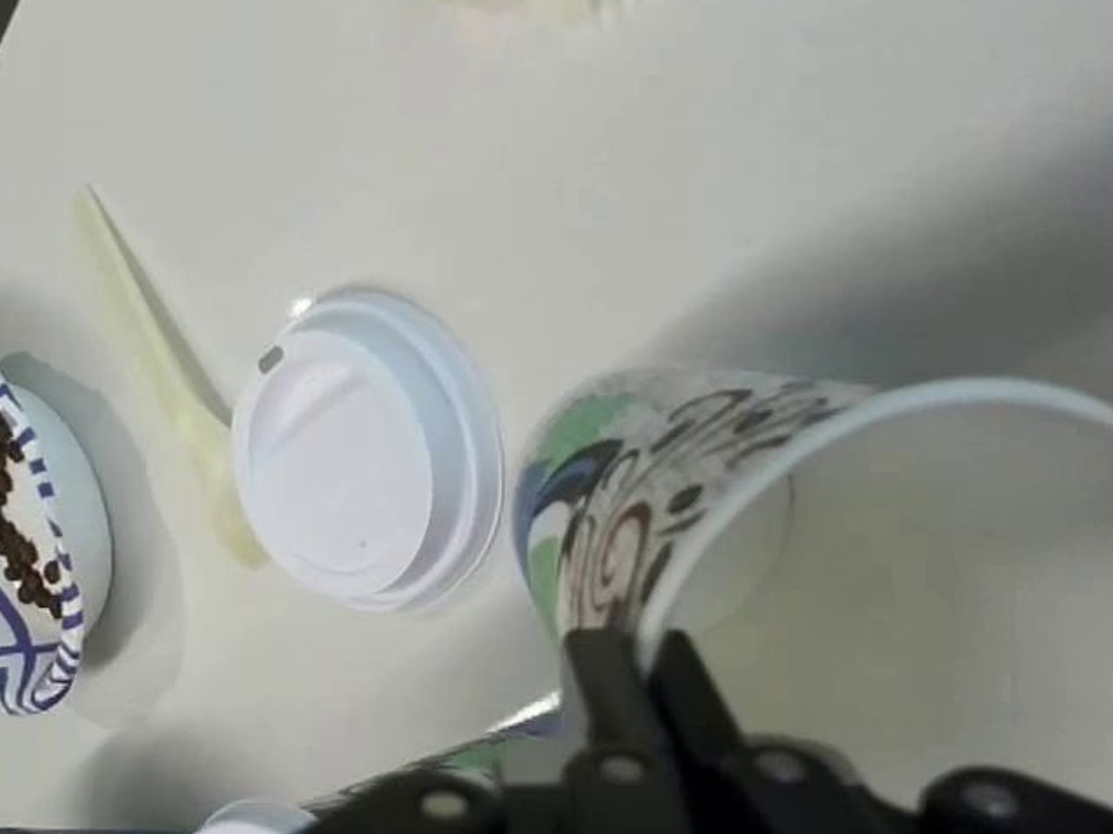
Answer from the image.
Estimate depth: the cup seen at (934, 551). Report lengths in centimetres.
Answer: 21.2 centimetres
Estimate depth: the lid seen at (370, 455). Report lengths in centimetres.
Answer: 34.8 centimetres
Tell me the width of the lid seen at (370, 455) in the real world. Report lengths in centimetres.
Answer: 8.4 centimetres
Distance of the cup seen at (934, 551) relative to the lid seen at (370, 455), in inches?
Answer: 6.7 inches
